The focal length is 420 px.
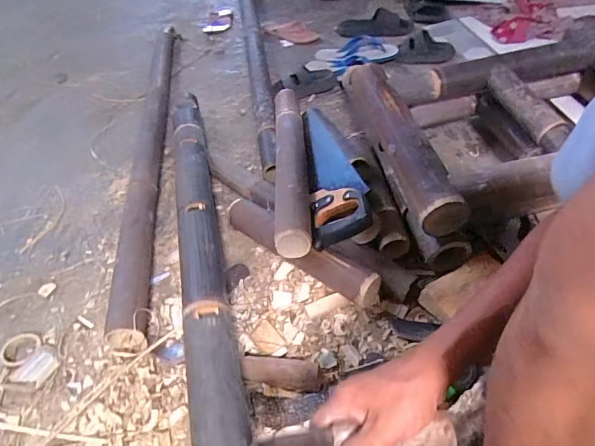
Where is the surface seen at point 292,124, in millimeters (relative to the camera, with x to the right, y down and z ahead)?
(-11, -213, 895)

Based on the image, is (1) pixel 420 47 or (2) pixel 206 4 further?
(2) pixel 206 4

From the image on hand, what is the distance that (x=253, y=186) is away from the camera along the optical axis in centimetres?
83.1

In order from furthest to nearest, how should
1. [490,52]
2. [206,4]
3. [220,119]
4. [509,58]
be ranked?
[206,4] → [490,52] → [220,119] → [509,58]

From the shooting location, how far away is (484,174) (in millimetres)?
679

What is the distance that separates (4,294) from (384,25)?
4.172ft

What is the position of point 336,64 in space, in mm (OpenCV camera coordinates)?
(117, -474, 1243)

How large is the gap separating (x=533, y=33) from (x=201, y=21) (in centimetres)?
105.8

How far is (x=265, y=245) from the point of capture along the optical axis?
79.0 cm

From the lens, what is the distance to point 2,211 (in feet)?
2.811

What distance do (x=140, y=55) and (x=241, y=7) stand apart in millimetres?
408

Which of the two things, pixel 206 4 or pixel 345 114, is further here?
pixel 206 4

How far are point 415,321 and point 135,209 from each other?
1.765 feet

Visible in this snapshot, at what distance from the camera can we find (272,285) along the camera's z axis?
2.406 ft

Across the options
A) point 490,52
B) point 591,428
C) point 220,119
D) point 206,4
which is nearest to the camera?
point 591,428

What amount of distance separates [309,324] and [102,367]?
0.322 metres

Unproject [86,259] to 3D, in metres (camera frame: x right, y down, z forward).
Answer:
(-0.395, 0.068, 0.786)

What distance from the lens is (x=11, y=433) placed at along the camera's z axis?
1.884ft

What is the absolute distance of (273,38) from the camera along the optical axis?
1.388 meters

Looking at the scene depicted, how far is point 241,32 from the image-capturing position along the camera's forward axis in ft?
4.562

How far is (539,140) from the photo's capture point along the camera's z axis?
2.483 feet

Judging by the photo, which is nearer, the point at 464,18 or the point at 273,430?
the point at 273,430

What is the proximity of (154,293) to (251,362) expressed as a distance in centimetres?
23.2
